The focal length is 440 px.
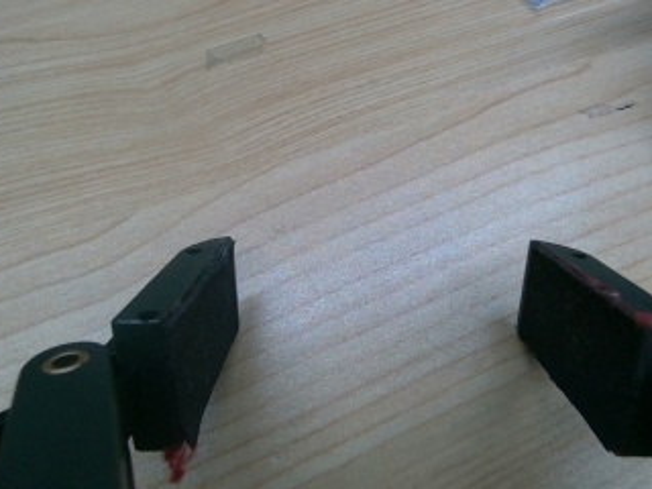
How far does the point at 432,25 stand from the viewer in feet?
0.694

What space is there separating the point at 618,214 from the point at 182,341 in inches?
6.59

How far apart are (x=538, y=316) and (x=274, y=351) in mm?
80

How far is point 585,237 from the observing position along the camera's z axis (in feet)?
0.537

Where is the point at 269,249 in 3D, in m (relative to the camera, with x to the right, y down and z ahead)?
(-0.020, 0.002, 0.161)

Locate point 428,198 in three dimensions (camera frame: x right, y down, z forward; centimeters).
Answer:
(4.0, -1.8, 17.1)

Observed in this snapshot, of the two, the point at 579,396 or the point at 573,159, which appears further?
the point at 573,159

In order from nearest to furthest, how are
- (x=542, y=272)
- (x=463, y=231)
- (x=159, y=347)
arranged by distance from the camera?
(x=159, y=347), (x=542, y=272), (x=463, y=231)

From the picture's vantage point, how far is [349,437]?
0.430 feet

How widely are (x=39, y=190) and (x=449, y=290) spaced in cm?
15.4

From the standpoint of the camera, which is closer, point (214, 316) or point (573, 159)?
point (214, 316)

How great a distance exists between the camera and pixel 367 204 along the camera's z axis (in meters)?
0.169

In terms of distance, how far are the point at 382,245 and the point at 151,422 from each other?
104mm

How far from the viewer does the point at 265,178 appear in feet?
0.573

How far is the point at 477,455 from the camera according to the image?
13.1cm

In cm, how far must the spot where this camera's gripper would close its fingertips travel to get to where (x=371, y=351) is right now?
4.2

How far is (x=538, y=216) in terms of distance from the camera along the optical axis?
0.549 ft

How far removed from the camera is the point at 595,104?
0.190 m

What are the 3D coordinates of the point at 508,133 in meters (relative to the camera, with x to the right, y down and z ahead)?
(0.077, -0.047, 0.184)

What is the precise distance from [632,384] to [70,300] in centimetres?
15.6

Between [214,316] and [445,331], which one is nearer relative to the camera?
[214,316]

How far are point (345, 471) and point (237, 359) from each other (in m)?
0.046

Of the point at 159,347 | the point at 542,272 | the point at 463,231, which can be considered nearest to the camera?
the point at 159,347

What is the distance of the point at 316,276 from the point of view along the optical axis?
156mm

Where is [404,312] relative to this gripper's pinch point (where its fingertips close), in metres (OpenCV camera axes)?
(0.015, 0.016, 0.038)

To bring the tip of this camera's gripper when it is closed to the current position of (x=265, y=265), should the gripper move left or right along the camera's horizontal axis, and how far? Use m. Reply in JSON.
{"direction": "left", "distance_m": 0.034}

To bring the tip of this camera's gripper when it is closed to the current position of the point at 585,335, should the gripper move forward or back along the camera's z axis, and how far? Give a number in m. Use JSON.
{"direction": "back", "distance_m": 0.024}
